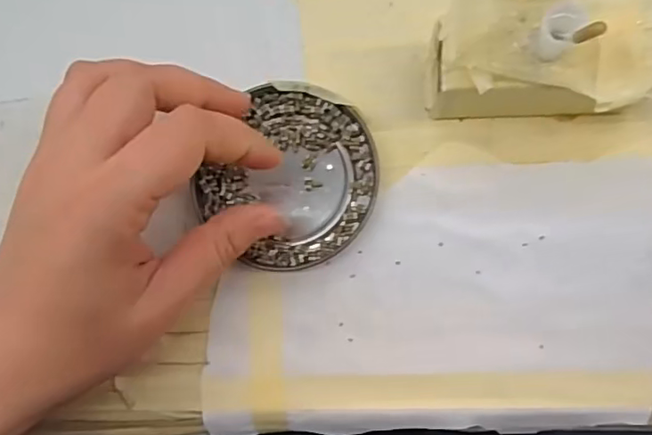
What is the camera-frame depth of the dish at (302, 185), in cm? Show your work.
Edge pixels: (284, 84), (284, 273)
True size across the line of sight ≈ 8.2 cm
Size in the image = 273 - 84 = 189 px
Focal length ≈ 560 px
Depth = focal length · true size / size in the image = 560 · 8.2 / 189 = 24.3 cm
